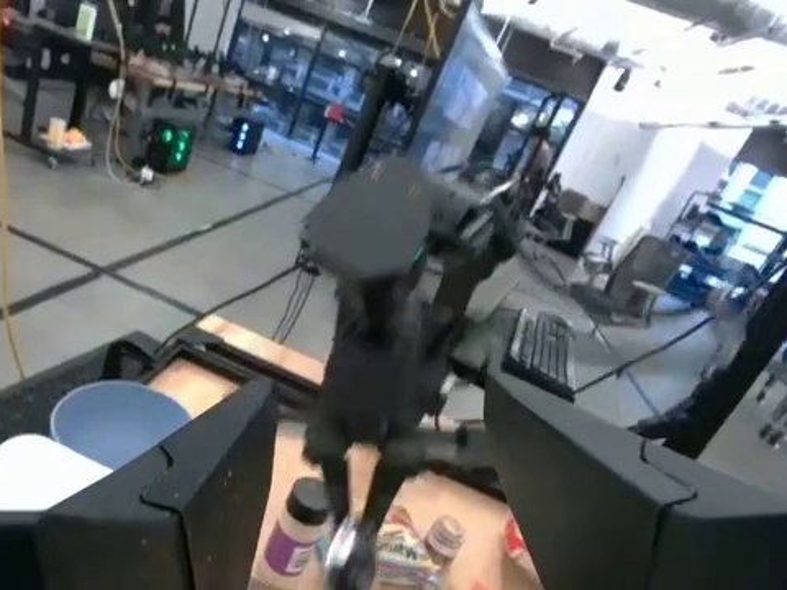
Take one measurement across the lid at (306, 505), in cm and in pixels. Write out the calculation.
True size: about 4.2 cm
Edges: (306, 477), (306, 523)
Apparent size = 523 - 477 = 46 px
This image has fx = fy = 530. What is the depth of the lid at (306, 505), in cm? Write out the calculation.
Depth = focal length * true size / apparent size = 530 * 4.2 / 46 = 48.4 cm
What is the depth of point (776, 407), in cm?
417.4
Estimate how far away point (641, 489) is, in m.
0.06
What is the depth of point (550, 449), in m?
0.08
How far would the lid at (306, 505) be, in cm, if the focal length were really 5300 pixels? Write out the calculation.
Depth = focal length * true size / apparent size = 5300 * 4.2 / 46 = 483.9 cm
